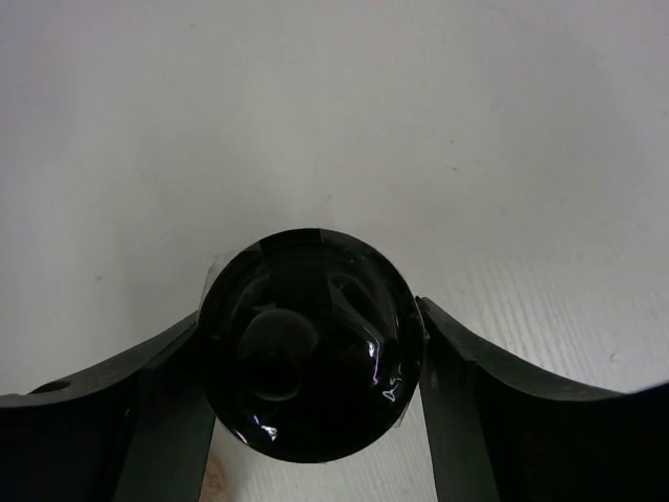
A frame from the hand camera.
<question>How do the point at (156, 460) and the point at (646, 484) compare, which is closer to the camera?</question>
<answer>The point at (646, 484).</answer>
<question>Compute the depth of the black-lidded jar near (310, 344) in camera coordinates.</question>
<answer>About 10.2 cm.</answer>
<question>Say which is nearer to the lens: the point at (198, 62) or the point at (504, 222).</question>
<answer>The point at (504, 222), it seems.</answer>
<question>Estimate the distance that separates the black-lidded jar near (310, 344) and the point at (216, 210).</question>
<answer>I get 14.9 cm.</answer>
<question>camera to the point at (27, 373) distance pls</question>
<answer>Roughly 23.0 cm.</answer>
